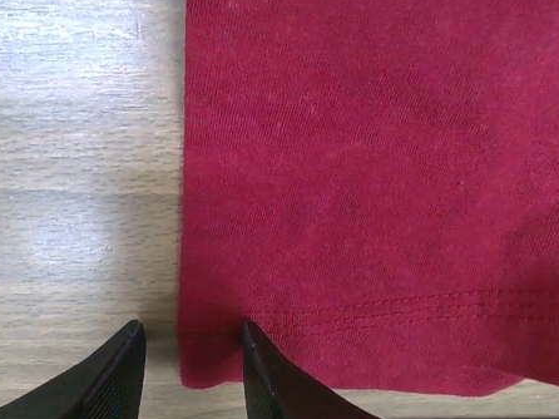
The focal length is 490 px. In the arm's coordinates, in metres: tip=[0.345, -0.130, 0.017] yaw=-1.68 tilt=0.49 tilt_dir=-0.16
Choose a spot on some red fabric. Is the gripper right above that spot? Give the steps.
Red fabric: pixel (396, 195)
Spot straight below the gripper: (190, 329)
Gap right in the picture ≈ 0.057 m
Gap up in the picture ≈ 0.042 m
Picture right, in the arm's axes = (cos(yaw), sin(yaw)) = (cos(-1.68), sin(-1.68)) = (-0.109, -0.994)
Picture up, in the arm's axes = (-sin(yaw), cos(yaw)) = (0.994, -0.109)
Move = gap right * picture right + gap up * picture up = 0.057 * (-0.109, -0.994) + 0.042 * (0.994, -0.109) = (0.036, -0.061) m
Goal = tip + move = (0.345, -0.130) + (0.036, -0.061) = (0.381, -0.191) m
Distance to move = sqrt(0.036^2 + (-0.061)^2) = 0.071 m
Lined up (within 0.02 m)? 0.071 >= 0.02, so no
